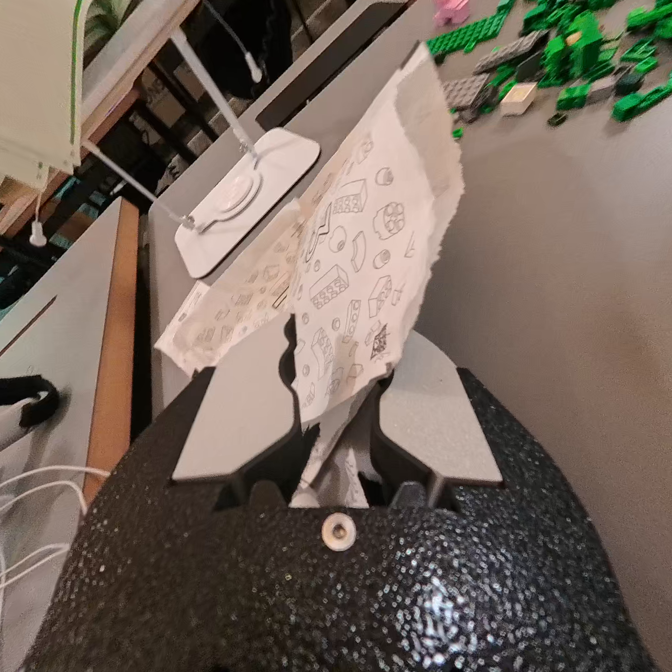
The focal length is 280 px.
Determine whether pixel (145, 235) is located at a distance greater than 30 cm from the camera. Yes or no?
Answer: yes
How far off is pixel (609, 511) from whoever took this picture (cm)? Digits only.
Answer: 11.4
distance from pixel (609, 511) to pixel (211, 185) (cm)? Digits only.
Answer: 55.9
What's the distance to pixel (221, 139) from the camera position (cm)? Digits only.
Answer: 52.7
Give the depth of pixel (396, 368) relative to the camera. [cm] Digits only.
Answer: 9.4
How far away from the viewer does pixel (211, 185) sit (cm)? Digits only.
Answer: 45.6
